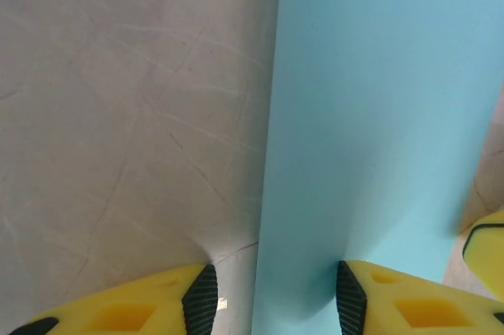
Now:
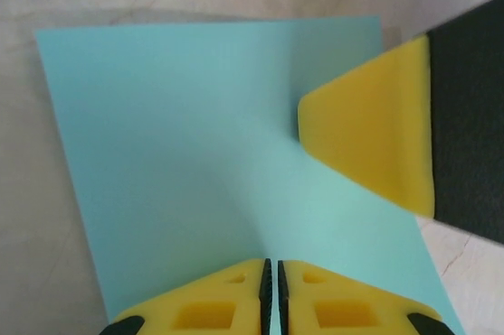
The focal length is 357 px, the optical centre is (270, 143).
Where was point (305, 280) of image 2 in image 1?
on the gripper
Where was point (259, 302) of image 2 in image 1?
on the gripper
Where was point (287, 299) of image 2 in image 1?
on the gripper
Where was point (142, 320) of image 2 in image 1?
on the gripper
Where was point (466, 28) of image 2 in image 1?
moved
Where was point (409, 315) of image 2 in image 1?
on the gripper
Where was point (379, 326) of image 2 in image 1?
on the gripper
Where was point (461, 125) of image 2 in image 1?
out of view
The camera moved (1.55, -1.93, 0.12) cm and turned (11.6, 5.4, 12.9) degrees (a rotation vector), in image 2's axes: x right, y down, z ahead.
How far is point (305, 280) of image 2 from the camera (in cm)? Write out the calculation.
In image 1: it moves with the camera, so can't triangulate
Estimated depth: about 7.8 cm
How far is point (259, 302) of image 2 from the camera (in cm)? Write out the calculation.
In image 1: it moves with the camera, so can't triangulate
Estimated depth: about 6.8 cm
